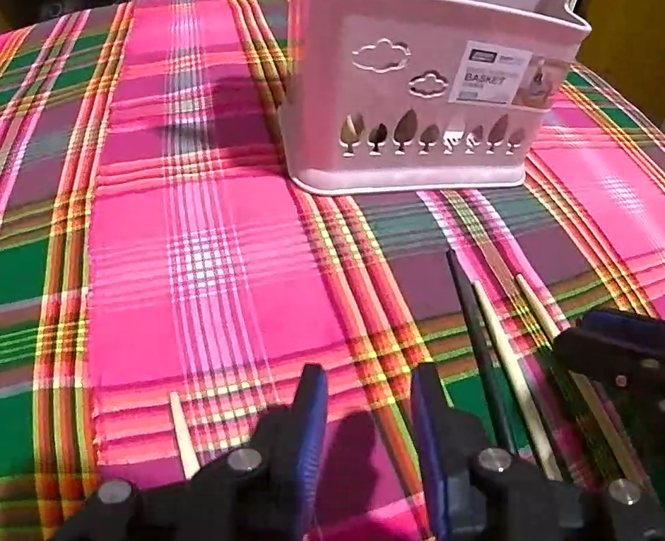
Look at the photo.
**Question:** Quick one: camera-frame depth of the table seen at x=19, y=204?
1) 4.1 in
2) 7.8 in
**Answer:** 2

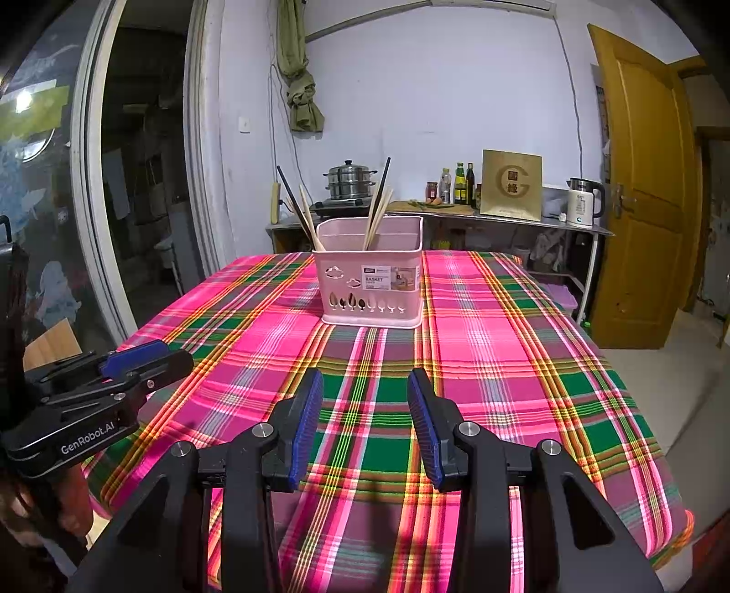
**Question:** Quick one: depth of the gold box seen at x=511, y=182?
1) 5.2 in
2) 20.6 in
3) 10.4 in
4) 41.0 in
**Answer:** 4

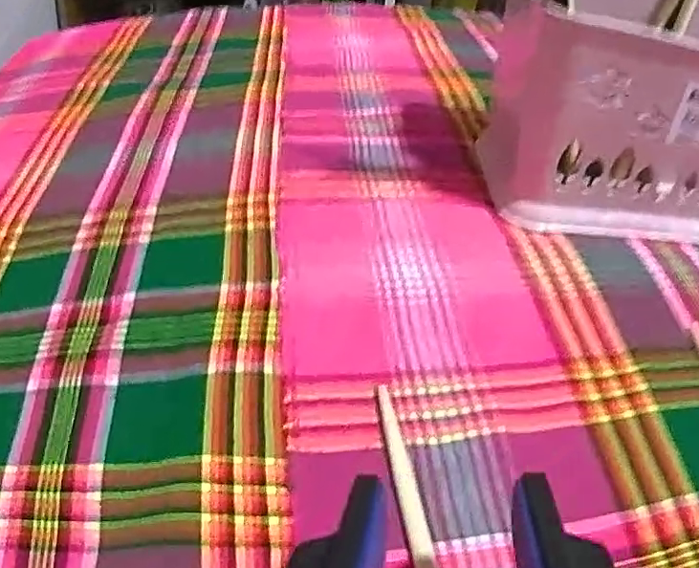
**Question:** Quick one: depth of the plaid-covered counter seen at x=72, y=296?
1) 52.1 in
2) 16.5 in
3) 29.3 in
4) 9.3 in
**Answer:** 4

